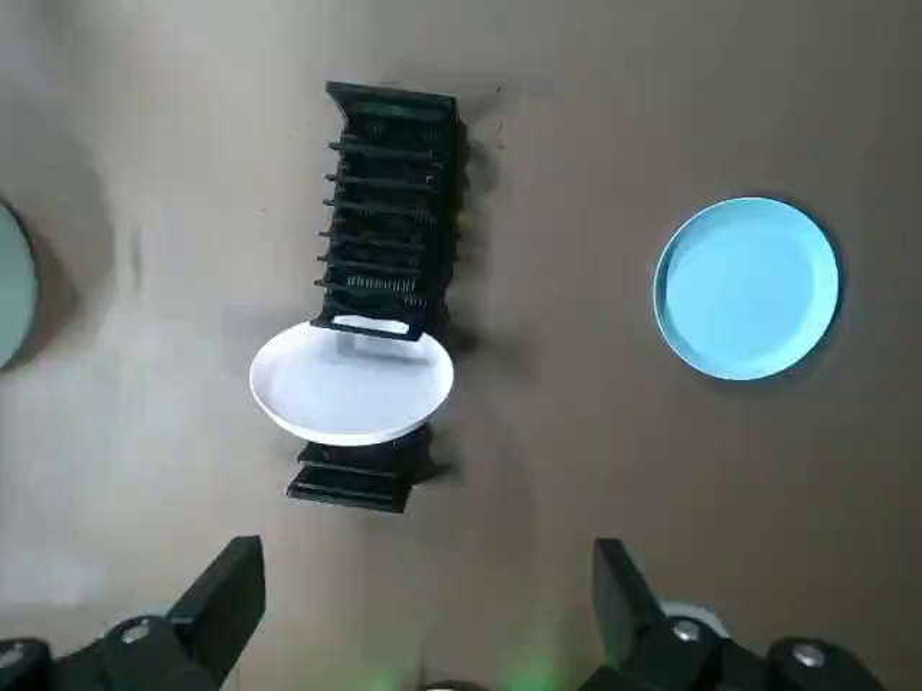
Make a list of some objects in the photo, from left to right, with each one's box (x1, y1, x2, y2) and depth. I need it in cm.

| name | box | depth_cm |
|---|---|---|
| light blue plate | [0, 204, 37, 367] | 58.1 |
| white plate | [249, 317, 454, 446] | 52.3 |
| black dish rack | [288, 82, 464, 512] | 55.7 |
| light blue plate | [653, 197, 840, 380] | 57.6 |

